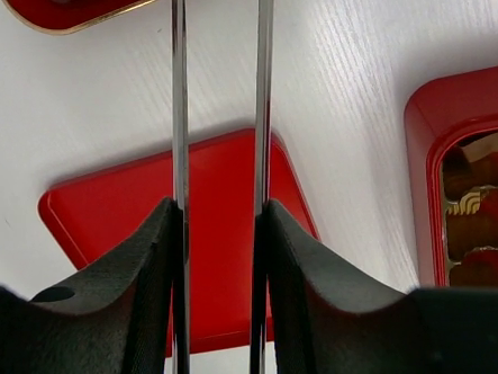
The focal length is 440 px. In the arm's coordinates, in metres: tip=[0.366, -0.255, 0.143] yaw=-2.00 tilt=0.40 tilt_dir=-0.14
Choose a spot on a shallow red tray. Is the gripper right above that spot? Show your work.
Shallow red tray: at (92, 212)
Going straight down, the gripper lands at: (247, 83)
Offset right in the picture ≈ -0.112 m
Offset up in the picture ≈ -0.105 m
Picture right, in the arm's axes = (cos(yaw), sin(yaw)) = (cos(-2.00), sin(-2.00)) = (-0.416, -0.909)
Picture up, in the arm's axes = (-sin(yaw), cos(yaw)) = (0.909, -0.416)
Move = offset right × picture right + offset up × picture up = -0.112 × (-0.416, -0.909) + (-0.105) × (0.909, -0.416) = (-0.049, 0.145) m
Target = tip + move = (0.366, -0.255) + (-0.049, 0.145) = (0.317, -0.110) m
Distance to move = √((-0.049)² + 0.145²) = 0.153 m
Lined up (within 0.02 m)? 0.153 ≥ 0.02, so no
